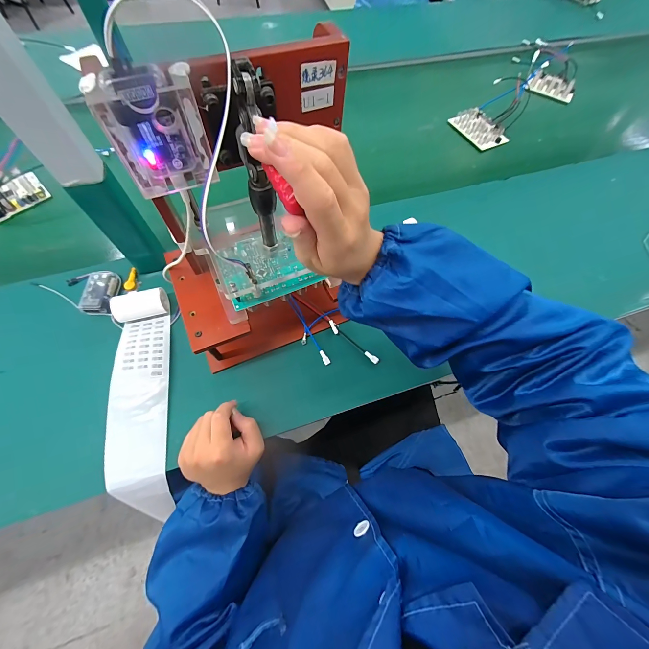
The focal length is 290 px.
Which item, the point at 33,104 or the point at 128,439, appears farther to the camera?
the point at 128,439

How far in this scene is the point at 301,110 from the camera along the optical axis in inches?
10.02

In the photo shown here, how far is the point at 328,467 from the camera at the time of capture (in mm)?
496

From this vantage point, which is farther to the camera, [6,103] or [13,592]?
[13,592]

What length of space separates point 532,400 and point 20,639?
4.694 ft

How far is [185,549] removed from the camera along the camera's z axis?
0.328 metres

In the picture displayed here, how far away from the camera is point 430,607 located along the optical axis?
184mm

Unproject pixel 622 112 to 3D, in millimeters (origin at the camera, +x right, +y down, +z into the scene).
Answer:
(1326, -945, 1295)

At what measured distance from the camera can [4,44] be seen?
0.230m

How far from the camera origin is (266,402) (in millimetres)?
434

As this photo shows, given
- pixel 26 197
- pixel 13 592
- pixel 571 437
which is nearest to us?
pixel 571 437

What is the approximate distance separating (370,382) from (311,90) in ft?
1.154

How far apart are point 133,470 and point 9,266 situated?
510 mm

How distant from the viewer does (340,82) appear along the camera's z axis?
0.816ft

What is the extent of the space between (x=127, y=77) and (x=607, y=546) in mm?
439

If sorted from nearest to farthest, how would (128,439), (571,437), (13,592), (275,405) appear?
(571,437)
(128,439)
(275,405)
(13,592)

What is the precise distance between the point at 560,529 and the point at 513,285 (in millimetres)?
205

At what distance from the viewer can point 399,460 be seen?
1.617ft

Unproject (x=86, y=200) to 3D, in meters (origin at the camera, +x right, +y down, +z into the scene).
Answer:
(-0.284, -0.148, 0.346)

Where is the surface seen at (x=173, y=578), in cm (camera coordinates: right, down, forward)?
(-16.3, 27.4, 31.4)

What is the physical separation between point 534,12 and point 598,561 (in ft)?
5.507

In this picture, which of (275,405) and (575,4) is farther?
(575,4)

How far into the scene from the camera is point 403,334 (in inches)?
11.37
